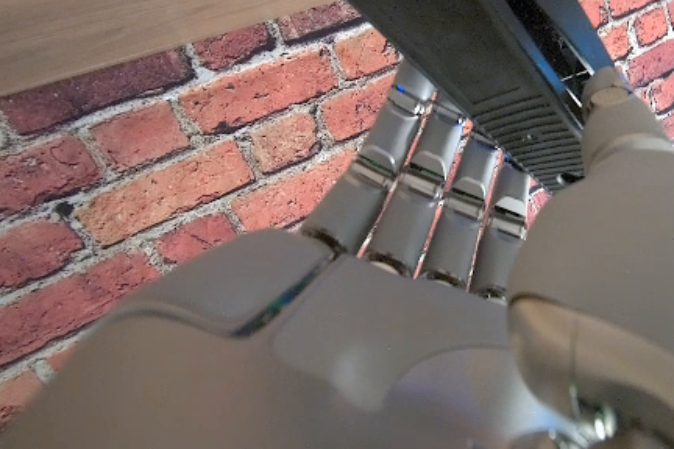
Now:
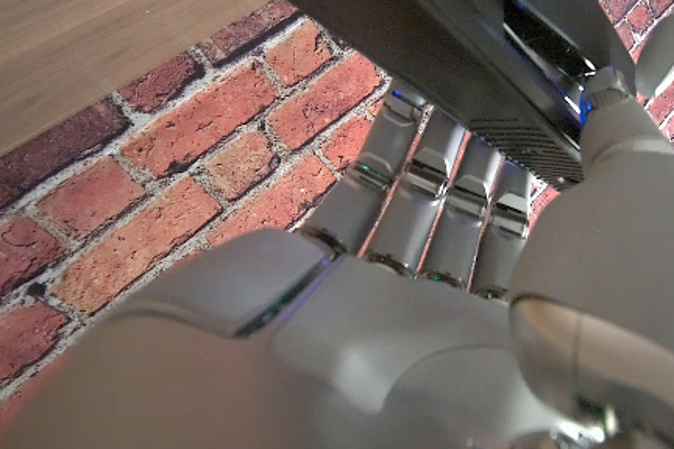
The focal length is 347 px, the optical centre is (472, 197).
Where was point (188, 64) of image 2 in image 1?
[262, 35]
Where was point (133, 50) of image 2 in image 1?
[216, 9]
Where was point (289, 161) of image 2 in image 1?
[330, 150]
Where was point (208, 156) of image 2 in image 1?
[256, 125]
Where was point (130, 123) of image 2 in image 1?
[194, 76]
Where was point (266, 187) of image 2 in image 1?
[301, 170]
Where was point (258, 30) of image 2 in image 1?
[334, 20]
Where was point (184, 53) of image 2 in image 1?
[262, 25]
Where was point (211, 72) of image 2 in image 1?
[281, 48]
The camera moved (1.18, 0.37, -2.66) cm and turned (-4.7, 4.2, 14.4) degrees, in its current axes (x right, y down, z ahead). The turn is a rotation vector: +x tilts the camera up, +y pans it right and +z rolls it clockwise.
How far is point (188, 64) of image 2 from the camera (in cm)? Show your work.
Same point in image 1: (262, 35)
Lens distortion: small, but non-square pixels can throw off triangulation
Estimated depth: about 45.3 cm
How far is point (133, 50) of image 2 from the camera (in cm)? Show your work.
Same point in image 1: (216, 9)
Lens distortion: small, but non-square pixels can throw off triangulation
Estimated depth: about 37.1 cm
